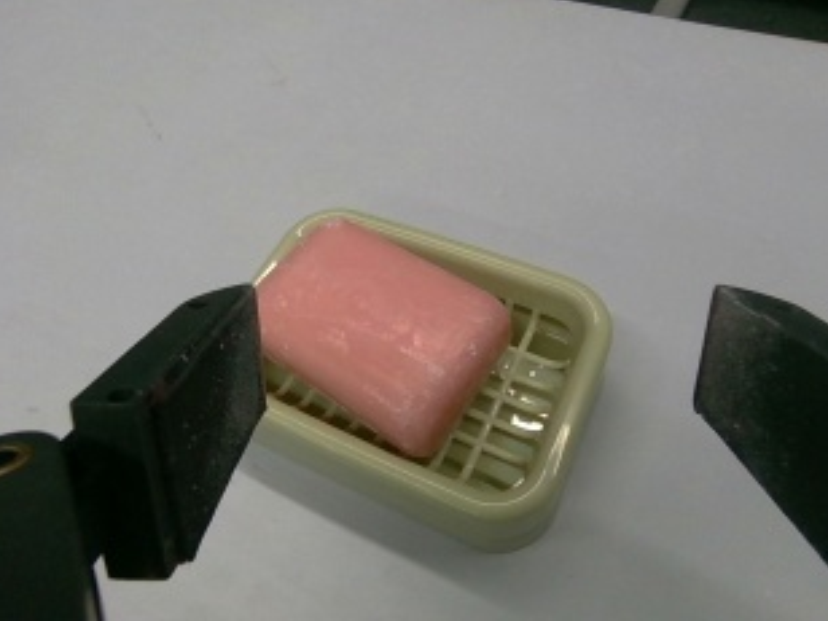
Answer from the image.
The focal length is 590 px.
The longest visible dimension of the soap is 3 in.
The span of the soap from edge to edge is 2 in.
By my estimate, the soap is 7 in from the camera.
